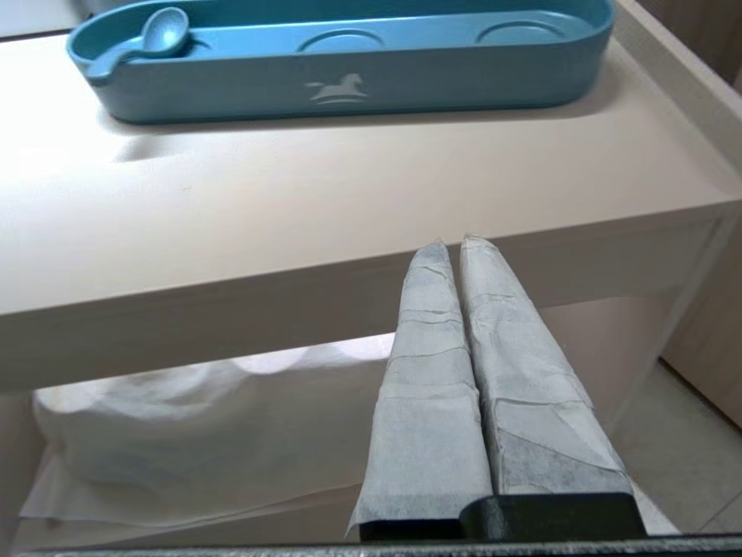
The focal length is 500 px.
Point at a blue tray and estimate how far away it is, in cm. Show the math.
Pixel: (280, 59)
Opposite edges: (74, 61), (600, 61)
Size in pixels = 600 - 74 = 526 px
True size ≈ 37.4 cm
Depth = focal length × true size / size in pixels = 500 × 37.4 / 526 = 35.6 cm
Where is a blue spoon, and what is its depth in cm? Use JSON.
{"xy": [166, 25], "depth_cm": 41.2}
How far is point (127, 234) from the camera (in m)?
0.31
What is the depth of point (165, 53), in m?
0.39
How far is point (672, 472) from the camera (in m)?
1.02
